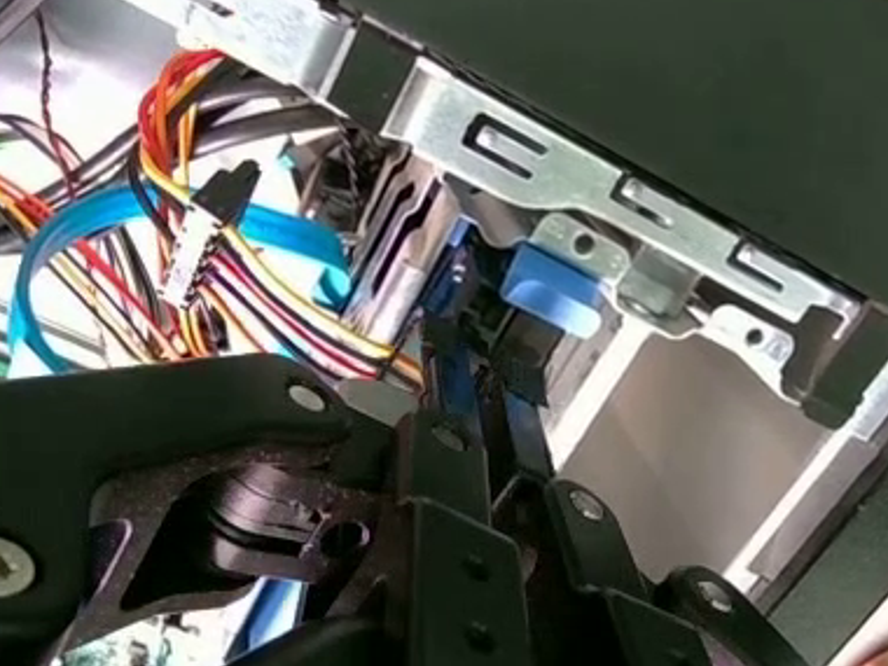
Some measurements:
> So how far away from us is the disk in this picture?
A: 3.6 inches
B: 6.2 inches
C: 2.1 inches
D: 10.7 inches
B
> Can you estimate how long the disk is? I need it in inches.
0.7 inches
